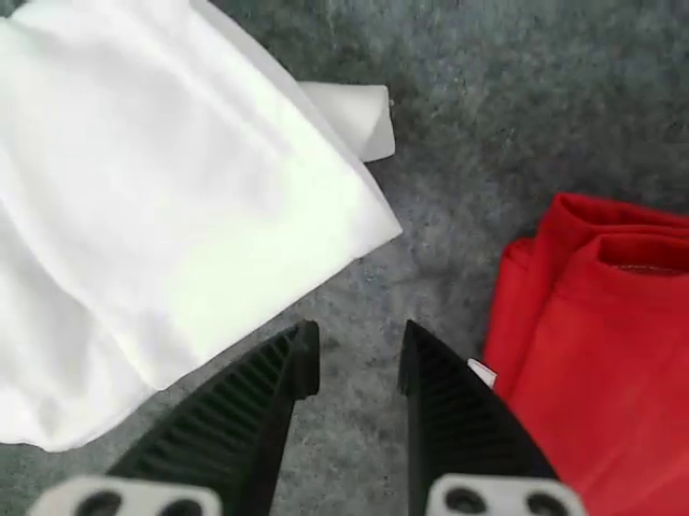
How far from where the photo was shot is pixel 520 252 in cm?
17.8

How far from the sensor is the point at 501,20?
0.165m

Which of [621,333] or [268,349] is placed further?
[621,333]

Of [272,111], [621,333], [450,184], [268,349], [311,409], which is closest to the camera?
[268,349]

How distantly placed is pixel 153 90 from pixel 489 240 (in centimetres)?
13.1

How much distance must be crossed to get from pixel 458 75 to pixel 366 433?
0.161 m

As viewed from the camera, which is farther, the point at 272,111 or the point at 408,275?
the point at 408,275

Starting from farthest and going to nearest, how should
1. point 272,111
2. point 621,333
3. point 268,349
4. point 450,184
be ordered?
point 450,184 → point 621,333 → point 272,111 → point 268,349

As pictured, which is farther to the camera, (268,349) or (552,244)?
(552,244)

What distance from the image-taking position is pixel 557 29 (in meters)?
0.166

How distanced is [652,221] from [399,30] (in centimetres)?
10.4

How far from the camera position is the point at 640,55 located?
170 mm

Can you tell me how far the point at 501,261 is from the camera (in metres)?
0.186

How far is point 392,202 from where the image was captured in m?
0.187

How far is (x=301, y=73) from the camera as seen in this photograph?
0.557 feet

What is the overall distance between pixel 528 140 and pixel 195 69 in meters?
0.117

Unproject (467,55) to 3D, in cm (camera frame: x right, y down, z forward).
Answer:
(3.9, -7.1, 16.9)

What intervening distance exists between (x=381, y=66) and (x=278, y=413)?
0.404ft

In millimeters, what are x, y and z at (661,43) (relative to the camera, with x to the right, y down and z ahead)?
(106, -75, 168)

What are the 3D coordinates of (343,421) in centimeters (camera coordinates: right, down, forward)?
(-0.5, 7.6, 22.7)

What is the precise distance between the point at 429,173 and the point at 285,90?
0.224 feet

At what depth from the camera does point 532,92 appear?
6.85 inches

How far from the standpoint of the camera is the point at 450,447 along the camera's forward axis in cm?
8.7
